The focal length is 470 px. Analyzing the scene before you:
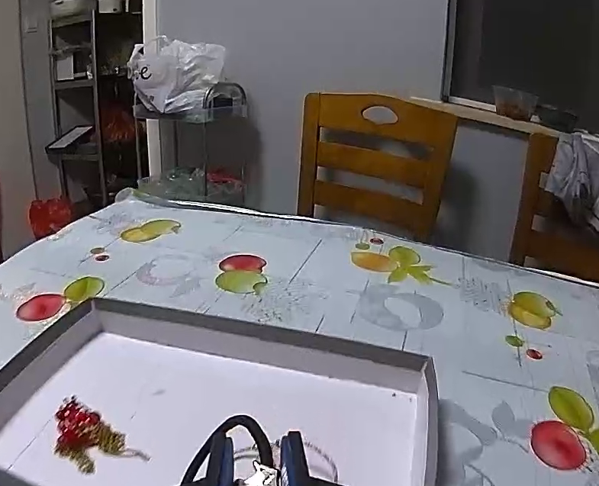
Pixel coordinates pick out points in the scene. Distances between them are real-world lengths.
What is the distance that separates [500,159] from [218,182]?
80.6 cm

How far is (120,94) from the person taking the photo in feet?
8.19

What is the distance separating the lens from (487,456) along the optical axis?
0.29 meters

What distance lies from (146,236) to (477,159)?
0.99m

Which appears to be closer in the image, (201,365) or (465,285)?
(201,365)

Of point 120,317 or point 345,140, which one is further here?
point 345,140

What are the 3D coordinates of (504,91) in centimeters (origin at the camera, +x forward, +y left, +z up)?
(119.0, -57.4, 44.4)

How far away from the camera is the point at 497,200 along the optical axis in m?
1.27

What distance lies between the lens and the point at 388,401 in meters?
0.34

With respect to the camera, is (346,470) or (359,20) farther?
(359,20)

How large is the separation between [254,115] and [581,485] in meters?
1.36

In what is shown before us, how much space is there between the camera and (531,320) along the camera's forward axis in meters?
0.47

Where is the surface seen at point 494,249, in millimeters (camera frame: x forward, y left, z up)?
(1322, -579, -1)

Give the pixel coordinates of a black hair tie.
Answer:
[239,427]

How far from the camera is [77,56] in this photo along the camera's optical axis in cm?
228.7

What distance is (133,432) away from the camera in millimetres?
287

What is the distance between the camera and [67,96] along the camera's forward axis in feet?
7.98

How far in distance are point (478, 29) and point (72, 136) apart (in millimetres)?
2185
